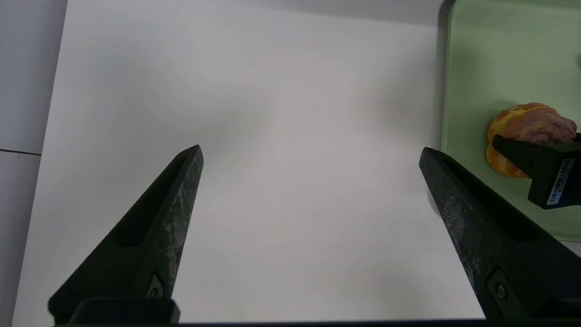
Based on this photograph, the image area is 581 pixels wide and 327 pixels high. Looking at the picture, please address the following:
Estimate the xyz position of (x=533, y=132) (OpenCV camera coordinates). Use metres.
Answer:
(0.226, -0.030, 0.269)

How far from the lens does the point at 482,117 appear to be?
1.062 ft

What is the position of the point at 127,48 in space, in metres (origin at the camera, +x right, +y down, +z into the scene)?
(-0.181, -0.131, 0.324)

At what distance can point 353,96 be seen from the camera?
324 mm

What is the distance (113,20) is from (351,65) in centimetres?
27.3

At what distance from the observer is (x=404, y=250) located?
0.309 m

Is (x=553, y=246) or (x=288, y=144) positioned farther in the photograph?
(x=288, y=144)

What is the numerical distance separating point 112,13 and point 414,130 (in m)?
0.363

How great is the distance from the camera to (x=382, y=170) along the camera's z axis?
317 millimetres

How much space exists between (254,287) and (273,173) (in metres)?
0.120

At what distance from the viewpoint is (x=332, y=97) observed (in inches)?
12.73

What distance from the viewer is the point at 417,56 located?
330 millimetres

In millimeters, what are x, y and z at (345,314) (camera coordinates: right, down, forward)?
(58, 155, 302)

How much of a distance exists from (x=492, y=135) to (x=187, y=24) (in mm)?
351

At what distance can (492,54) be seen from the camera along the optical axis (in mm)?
331

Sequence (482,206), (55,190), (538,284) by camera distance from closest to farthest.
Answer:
1. (538,284)
2. (482,206)
3. (55,190)

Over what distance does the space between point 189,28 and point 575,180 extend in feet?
1.265

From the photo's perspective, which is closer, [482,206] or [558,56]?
[482,206]

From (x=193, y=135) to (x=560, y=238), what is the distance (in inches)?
16.19

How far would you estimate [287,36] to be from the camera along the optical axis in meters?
0.329

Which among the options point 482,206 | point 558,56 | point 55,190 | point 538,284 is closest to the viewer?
point 538,284

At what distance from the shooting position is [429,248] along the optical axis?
0.310m

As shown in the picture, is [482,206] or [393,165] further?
[393,165]
